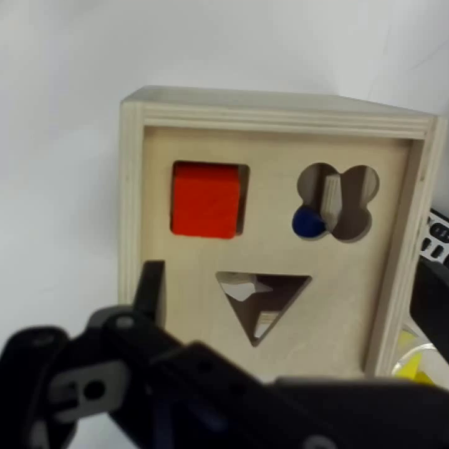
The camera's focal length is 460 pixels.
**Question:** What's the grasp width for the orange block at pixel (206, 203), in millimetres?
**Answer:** about 31 millimetres

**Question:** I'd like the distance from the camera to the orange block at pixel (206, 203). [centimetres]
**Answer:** about 20 centimetres

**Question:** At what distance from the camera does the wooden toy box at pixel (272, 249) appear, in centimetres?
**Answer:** about 22 centimetres

